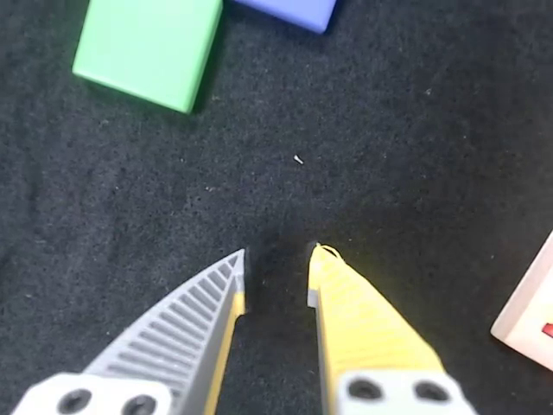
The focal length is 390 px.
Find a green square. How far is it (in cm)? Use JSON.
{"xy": [147, 47], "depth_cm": 11.8}
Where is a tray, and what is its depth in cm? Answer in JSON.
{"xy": [527, 311], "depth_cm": 13.8}
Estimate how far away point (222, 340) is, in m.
0.103
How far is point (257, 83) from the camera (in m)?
0.129
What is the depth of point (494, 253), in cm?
14.1
